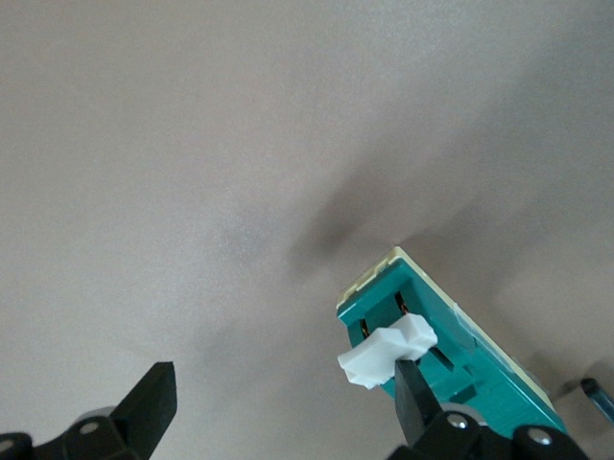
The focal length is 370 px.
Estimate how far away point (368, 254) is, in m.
0.198
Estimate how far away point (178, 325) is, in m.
0.234
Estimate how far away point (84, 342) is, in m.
0.253
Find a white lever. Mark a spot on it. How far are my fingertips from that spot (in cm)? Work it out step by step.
Where the fingertips would meet: pixel (284, 366), depth ≈ 16.4 cm
White lever: pixel (383, 354), depth ≈ 14.4 cm
Ahead = object depth - fingertip depth = 14.4 - 16.4 = -2.0 cm
Right of the fingertips ≈ 4.0 cm
Down from the fingertips ≈ -1.2 cm
Total distance = √(ahead² + right² + down²) = √((-2.0)² + 4.0² + (-1.2)²) = 4.6 cm
